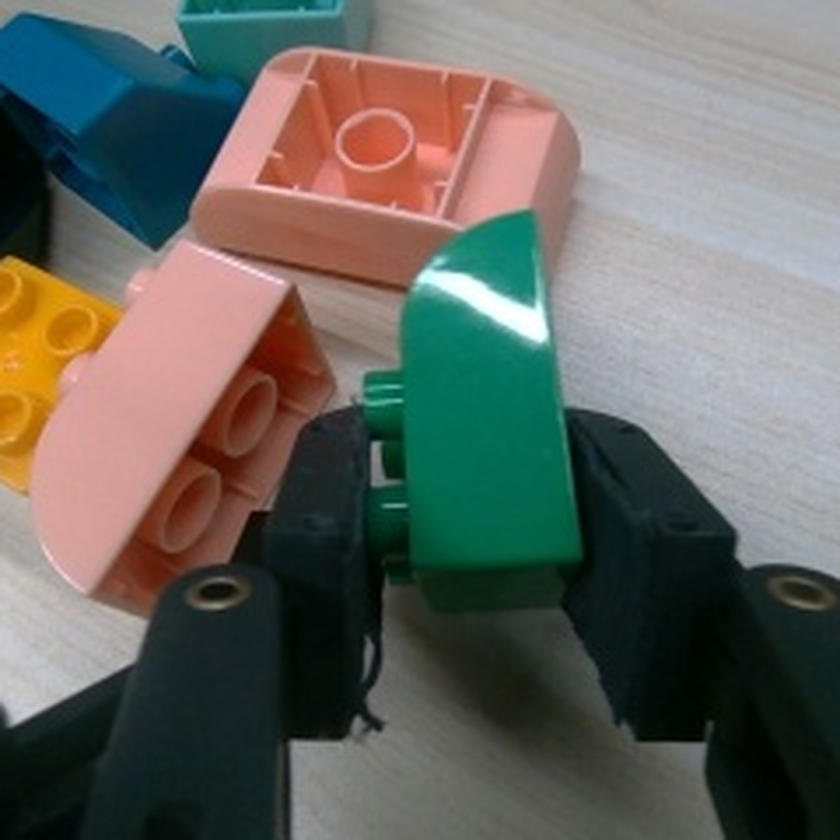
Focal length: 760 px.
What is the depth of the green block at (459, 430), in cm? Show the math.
True size ≈ 4.1 cm
Opposite edges: (436, 256), (483, 607)
Apparent size = √((483 − 436)² + (607 − 256)²) = 354 px
Depth = focal length × true size ÷ apparent size = 760 × 4.1 ÷ 354 = 8.8 cm
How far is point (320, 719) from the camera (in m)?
0.075
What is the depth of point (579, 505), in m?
0.084
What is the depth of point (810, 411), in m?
0.120
